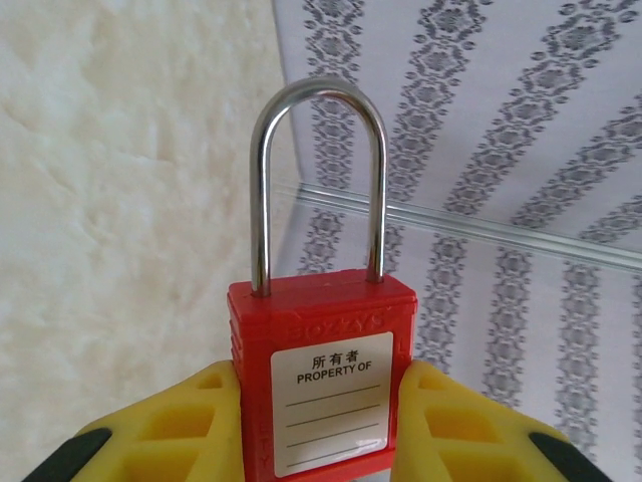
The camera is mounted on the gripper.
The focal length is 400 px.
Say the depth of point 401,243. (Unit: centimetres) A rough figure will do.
85cm
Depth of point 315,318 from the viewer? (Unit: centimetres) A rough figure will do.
8cm
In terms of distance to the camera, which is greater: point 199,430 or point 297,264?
Point 297,264
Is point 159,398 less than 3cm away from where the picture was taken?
No
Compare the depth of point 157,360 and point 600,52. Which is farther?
Point 600,52
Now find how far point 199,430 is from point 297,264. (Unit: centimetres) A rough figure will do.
78cm
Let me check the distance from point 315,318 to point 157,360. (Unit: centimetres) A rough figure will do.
33cm
